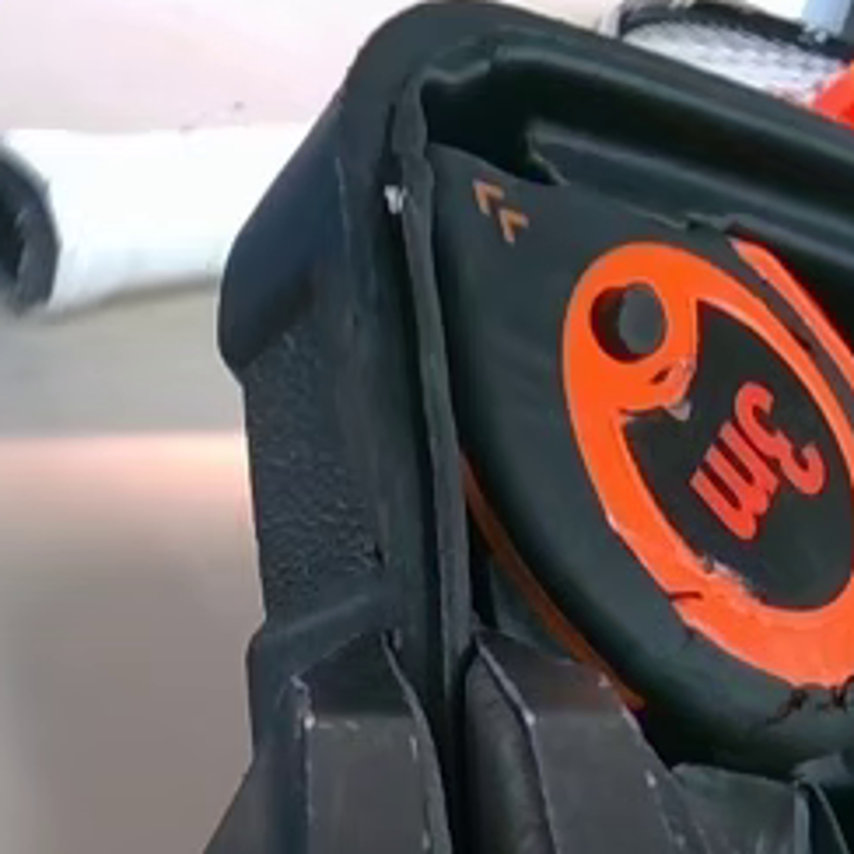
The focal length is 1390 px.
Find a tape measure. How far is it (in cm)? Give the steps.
Pixel: (687, 498)
Opposite edges: (645, 218), (730, 761)
Apparent size = √((730 - 645)² + (761 - 218)²) = 550 px
Real size ≈ 5.1 cm
Distance from the camera = focal length · real size / apparent size = 1390 · 5.1 / 550 = 12.9 cm
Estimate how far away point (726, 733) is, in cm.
11.5
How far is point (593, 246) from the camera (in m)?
0.123
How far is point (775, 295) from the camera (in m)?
0.135
